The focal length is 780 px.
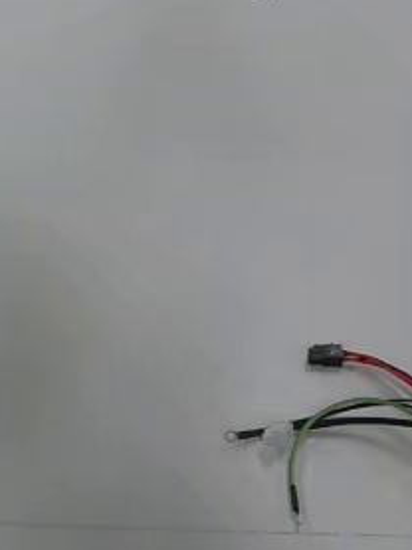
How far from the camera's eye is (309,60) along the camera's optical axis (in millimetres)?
874

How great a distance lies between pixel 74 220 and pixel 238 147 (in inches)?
7.00

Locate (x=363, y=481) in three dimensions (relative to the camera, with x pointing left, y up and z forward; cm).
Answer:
(-10.6, -14.0, 51.2)

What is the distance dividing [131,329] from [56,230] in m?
0.136

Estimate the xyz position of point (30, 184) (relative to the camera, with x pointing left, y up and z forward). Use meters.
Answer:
(0.161, 0.082, 0.742)

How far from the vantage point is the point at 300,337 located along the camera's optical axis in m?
0.603

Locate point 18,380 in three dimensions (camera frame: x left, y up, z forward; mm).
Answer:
(139, -80, 586)

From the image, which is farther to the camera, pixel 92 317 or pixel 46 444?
pixel 92 317

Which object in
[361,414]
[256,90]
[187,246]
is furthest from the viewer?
[256,90]

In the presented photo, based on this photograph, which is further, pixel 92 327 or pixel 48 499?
pixel 92 327

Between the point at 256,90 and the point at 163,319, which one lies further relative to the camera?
the point at 256,90

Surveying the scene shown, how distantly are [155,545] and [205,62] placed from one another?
22.14 inches

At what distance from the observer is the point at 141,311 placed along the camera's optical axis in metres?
0.628

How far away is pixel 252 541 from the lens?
487 millimetres

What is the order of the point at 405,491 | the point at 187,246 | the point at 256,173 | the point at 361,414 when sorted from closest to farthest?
the point at 405,491
the point at 361,414
the point at 187,246
the point at 256,173

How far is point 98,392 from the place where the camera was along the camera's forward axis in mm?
575

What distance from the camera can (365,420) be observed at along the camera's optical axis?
1.776 feet

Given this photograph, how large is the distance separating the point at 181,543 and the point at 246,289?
225 mm

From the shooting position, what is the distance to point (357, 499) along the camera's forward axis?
50.3 cm

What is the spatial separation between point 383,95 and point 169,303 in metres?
0.356

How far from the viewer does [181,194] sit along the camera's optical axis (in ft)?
2.379

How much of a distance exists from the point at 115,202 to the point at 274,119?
0.635ft

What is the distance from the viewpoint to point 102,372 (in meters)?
0.587
